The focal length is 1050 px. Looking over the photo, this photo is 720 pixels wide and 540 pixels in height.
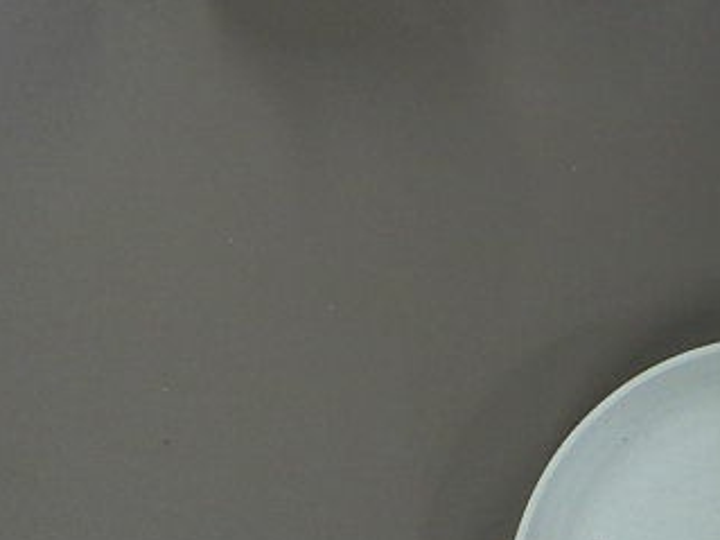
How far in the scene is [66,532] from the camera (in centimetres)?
40.6

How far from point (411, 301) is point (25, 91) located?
0.175 meters

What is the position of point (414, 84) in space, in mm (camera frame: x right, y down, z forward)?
(21, -73, 408)

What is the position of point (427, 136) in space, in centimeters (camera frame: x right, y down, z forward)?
(2.6, -5.2, 40.7)

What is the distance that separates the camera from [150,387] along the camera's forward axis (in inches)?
16.03

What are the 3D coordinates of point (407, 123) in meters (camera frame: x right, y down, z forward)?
(0.019, -0.057, 0.408)

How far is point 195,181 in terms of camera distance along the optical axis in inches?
16.12

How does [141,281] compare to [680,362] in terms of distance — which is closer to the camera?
[680,362]

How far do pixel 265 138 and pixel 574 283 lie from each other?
0.132m

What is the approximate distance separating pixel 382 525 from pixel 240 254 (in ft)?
0.378

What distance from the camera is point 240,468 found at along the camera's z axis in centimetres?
40.5

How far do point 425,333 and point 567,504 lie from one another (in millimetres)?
80

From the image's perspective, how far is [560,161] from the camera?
0.405 m

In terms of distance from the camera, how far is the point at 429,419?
0.403 meters

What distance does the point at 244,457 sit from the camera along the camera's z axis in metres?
0.405

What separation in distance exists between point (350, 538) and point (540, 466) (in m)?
0.076

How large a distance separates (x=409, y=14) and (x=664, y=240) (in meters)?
0.132

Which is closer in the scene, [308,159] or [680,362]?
[680,362]

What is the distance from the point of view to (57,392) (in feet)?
1.340

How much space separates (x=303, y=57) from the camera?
16.14 inches

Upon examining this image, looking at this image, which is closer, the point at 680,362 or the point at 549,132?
the point at 680,362
